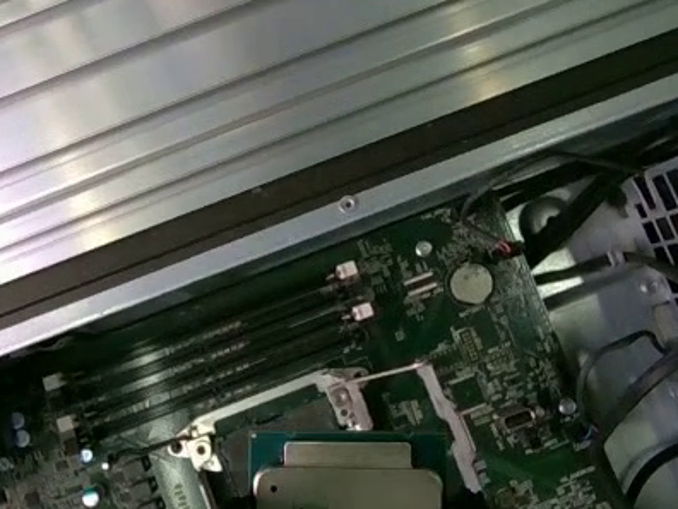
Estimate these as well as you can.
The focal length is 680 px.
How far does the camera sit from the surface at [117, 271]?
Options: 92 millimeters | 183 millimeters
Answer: 183 millimeters
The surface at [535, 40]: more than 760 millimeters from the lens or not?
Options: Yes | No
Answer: No
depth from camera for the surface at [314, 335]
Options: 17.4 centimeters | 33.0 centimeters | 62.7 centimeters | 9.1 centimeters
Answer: 33.0 centimeters
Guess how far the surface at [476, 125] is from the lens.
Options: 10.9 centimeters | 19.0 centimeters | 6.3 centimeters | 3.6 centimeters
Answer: 19.0 centimeters
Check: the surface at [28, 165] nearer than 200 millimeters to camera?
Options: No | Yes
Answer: No
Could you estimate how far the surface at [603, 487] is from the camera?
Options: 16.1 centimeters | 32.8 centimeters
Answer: 32.8 centimeters
